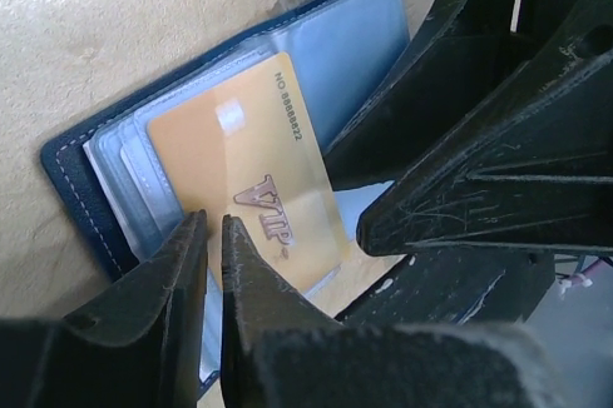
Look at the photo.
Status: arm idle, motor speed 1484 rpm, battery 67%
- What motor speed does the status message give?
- 1484 rpm
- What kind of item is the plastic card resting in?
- Wallet
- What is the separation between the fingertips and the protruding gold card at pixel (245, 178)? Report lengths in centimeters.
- 1.9 cm.
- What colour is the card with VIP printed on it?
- Gold
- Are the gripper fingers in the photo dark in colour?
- Yes, they are
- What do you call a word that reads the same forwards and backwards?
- It is called a palindrome.
